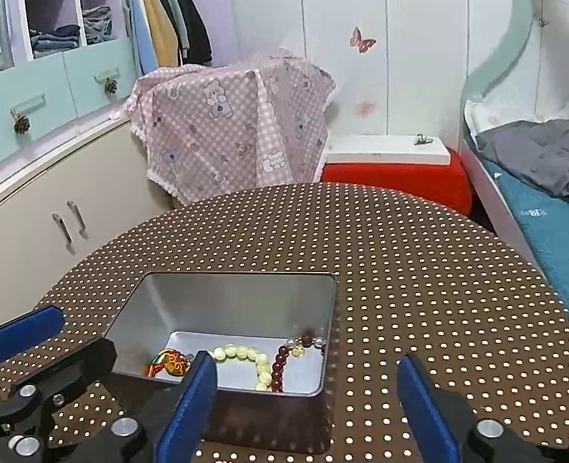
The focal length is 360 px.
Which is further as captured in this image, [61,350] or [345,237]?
[345,237]

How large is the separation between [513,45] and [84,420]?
1.904 m

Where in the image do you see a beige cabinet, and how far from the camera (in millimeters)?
(35, 234), 743 millimeters

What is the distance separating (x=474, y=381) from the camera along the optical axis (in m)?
0.205

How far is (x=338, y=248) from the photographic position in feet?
1.191

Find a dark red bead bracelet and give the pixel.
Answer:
[284, 356]

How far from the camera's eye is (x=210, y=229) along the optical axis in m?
0.436

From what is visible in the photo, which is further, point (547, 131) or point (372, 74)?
point (372, 74)

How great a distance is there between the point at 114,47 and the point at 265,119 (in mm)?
655

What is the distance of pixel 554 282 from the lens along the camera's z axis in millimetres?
644

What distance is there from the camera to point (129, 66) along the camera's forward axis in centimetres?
116.1

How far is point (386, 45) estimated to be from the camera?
57.91 inches

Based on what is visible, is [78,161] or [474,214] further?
[474,214]

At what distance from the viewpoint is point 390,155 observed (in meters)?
1.460

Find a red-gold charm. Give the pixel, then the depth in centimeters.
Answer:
[170, 360], 24.5 centimeters

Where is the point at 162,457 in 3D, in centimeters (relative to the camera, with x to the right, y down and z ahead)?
(-2.8, 4.8, 6.3)

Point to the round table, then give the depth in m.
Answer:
(420, 297), 0.285 m

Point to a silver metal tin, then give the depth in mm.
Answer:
(145, 297), 250 mm

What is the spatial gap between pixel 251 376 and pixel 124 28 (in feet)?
4.574

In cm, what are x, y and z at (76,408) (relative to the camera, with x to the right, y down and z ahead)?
(-17.0, 13.5, 22.4)

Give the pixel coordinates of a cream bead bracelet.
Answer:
(243, 353)

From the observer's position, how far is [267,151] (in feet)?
3.504

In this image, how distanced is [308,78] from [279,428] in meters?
1.417
